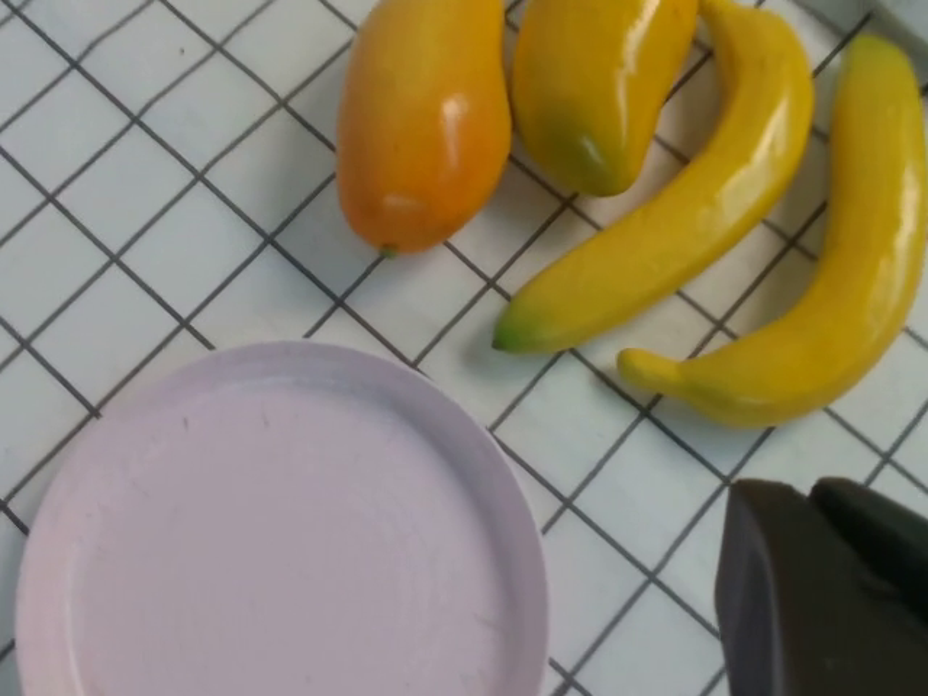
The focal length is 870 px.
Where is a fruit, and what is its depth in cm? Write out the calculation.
Location: (424, 112)
Edge pixels: (338, 126), (511, 126)
Size in the image = 511 - 338 = 173 px
Physical size ~ 6.2 cm
Depth = focal length * physical size / size in the image = 870 * 6.2 / 173 = 31.2 cm
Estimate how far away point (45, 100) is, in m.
0.365
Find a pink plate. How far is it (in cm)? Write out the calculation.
Location: (292, 522)
Edge pixels: (36, 519), (531, 519)
Size in the image = 531 - 36 = 495 px
Physical size ~ 17.3 cm
Depth = focal length * physical size / size in the image = 870 * 17.3 / 495 = 30.4 cm
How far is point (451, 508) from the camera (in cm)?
31.8
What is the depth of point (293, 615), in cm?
31.3
